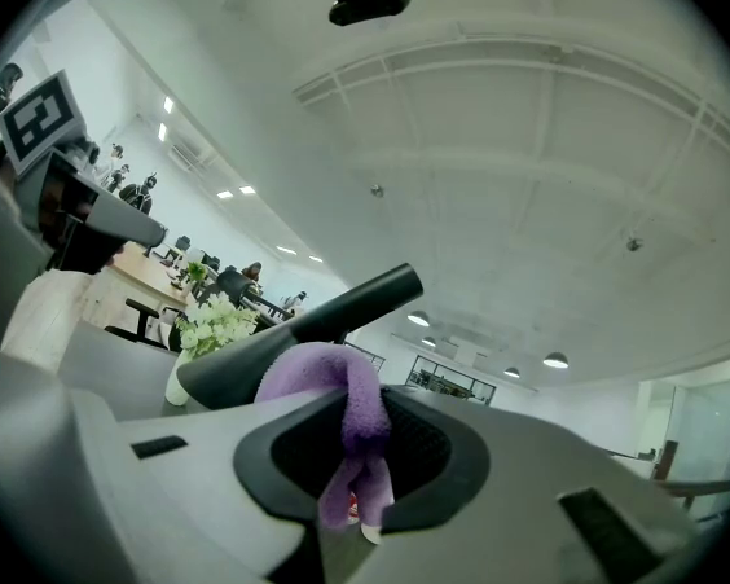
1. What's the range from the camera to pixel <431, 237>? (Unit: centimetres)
Around 356.2 cm
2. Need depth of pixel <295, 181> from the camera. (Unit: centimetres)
Around 246.1 cm
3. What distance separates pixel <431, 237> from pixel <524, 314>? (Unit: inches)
Around 118.7 in
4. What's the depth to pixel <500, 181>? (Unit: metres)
Around 1.980 m
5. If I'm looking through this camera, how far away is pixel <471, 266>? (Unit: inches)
Around 143.7 in
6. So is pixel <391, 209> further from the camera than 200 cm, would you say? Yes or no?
Yes
